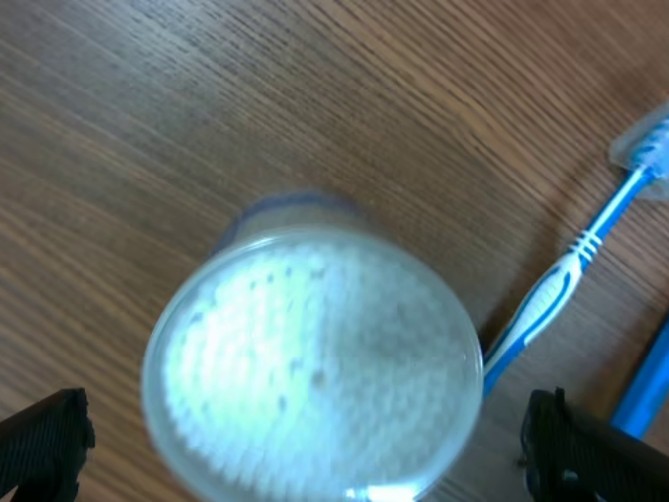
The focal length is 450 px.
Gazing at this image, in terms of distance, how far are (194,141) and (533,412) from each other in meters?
0.140

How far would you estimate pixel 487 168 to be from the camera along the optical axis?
0.181 m

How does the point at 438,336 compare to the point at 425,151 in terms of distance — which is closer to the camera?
the point at 438,336

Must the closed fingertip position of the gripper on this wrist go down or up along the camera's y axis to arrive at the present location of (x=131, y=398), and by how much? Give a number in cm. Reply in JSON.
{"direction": "down", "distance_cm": 3.1}

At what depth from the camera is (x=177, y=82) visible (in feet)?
0.529

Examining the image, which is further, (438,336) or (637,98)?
(637,98)

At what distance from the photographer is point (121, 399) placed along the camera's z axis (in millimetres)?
194

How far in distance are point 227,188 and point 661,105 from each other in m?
0.166

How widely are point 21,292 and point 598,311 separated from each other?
0.245 m

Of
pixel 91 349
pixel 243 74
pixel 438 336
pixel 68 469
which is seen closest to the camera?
pixel 68 469

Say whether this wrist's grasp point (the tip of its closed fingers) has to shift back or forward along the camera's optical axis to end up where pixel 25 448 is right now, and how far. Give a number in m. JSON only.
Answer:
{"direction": "back", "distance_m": 0.023}

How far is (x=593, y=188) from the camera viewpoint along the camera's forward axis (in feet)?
0.614

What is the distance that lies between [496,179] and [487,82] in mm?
37

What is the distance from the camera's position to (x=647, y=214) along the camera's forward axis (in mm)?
192

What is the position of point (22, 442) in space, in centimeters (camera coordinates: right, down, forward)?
(-5.2, 3.2, 7.1)

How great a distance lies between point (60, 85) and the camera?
0.158 m

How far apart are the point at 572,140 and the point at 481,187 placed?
0.128ft

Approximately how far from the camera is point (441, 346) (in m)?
0.113

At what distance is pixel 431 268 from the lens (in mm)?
190

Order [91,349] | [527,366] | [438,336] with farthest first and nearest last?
1. [527,366]
2. [91,349]
3. [438,336]

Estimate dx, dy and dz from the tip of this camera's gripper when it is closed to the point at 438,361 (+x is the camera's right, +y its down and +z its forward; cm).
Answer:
(3.2, -0.7, 1.8)

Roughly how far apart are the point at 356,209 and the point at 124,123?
93 mm

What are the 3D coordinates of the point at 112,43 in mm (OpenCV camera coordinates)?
(-79, -74, 156)

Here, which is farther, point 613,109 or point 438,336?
point 613,109

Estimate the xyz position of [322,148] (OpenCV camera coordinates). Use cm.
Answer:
(-0.5, -3.9, 17.2)

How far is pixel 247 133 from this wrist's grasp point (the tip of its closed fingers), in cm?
11.1

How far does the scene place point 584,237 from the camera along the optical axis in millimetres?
179
